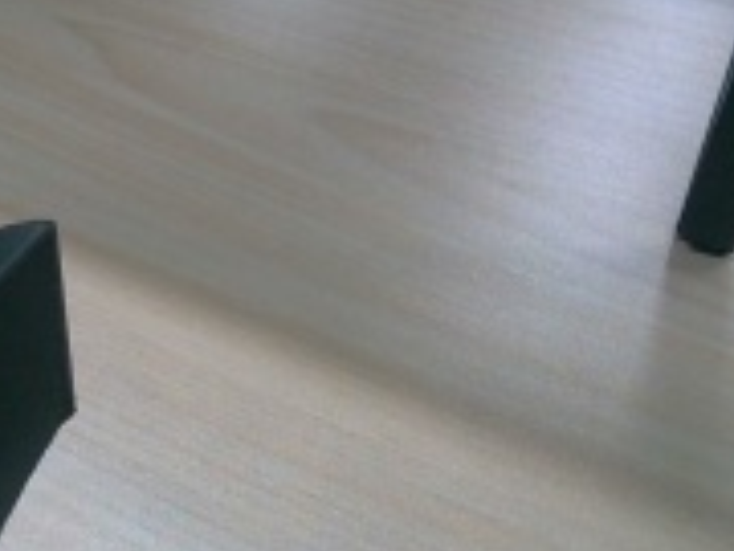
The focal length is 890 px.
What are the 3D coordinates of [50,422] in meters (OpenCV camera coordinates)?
(-0.033, 0.015, 0.092)

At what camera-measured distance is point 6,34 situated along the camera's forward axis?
1.023 feet

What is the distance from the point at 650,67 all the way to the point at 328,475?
21.1cm

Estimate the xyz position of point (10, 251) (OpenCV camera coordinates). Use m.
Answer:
(-0.033, -0.002, 0.082)

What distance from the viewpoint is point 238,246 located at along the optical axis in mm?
242

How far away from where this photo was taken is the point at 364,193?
10.30 inches

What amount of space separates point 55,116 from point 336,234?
104 millimetres

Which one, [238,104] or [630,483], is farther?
[238,104]

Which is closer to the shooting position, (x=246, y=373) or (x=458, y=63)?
(x=246, y=373)

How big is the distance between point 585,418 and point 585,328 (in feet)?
0.094

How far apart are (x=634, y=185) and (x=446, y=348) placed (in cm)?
9.4

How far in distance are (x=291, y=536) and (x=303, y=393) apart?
3.6 cm

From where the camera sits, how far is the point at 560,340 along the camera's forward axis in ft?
0.739

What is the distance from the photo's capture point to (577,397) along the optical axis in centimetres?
21.3

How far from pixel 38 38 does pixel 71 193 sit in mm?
92

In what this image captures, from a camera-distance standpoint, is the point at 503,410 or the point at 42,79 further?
the point at 42,79

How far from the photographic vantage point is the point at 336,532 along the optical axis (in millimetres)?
184

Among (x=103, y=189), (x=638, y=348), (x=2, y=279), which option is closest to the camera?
(x=2, y=279)

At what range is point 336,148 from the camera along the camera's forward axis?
276mm

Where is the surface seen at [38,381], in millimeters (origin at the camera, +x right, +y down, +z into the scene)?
(-32, 10, 87)

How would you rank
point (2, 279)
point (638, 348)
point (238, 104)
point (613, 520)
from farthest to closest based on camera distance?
point (238, 104)
point (638, 348)
point (613, 520)
point (2, 279)

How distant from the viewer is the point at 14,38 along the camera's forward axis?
1.019ft

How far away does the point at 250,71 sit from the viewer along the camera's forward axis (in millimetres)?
305
